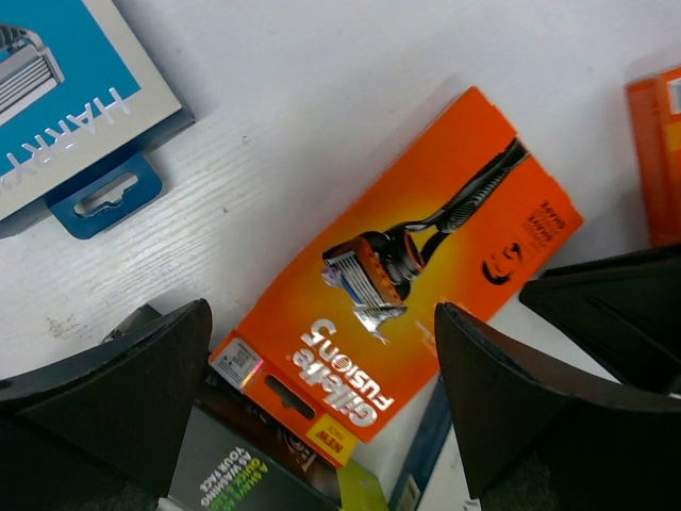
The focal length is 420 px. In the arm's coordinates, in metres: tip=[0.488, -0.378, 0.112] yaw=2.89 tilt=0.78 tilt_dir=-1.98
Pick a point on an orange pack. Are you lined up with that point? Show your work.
Orange pack: at (332, 351)
Going straight down, the gripper lands at: (310, 278)
Gap right in the image ~ 0.011 m
Gap up in the image ~ -0.039 m
Image right, in the arm's axes = (cos(yaw), sin(yaw)) = (cos(2.89), sin(2.89)) = (-0.969, 0.249)
Image up, in the arm's axes = (-sin(yaw), cos(yaw)) = (-0.249, -0.969)
Move = gap right * image right + gap up * image up = 0.011 * (-0.969, 0.249) + (-0.039) * (-0.249, -0.969) = (-0.001, 0.041) m
New position = tip + move = (0.488, -0.378) + (-0.001, 0.041) = (0.487, -0.337) m
Length of the move = sqrt((-0.001)**2 + 0.041**2) = 0.041 m
Lined up (within 0.02 m)? 0.041 >= 0.02, so no
